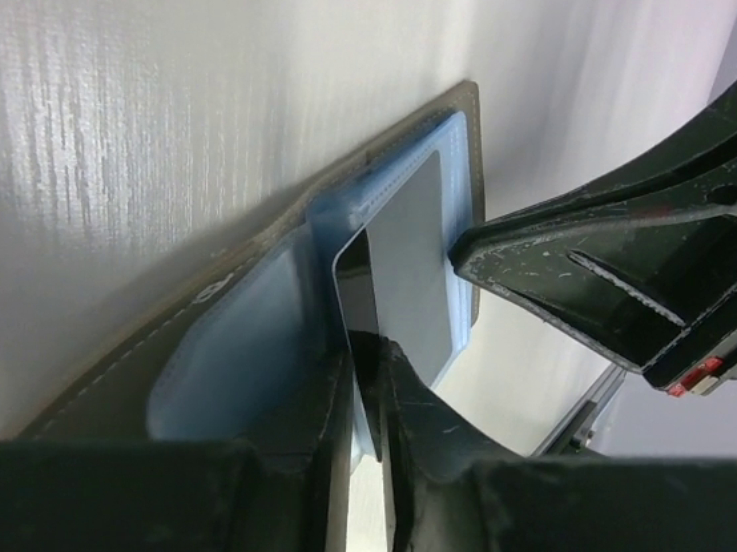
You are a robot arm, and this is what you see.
Prompt: How far is the silvery-grey credit card located at x=411, y=266 located from the surface at x=688, y=289, in centimeters? Answer in JSON.
Response: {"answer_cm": 10.1}

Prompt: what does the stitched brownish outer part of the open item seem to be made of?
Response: It seems to be leather or imitation leather.

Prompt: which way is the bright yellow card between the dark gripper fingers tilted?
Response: The card there isn't yellow, it's grey.

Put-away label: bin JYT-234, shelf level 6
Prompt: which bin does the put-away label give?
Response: Bin JYT-234

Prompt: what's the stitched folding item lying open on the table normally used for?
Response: It looks like a wallet, which is used for carrying cards and cash.

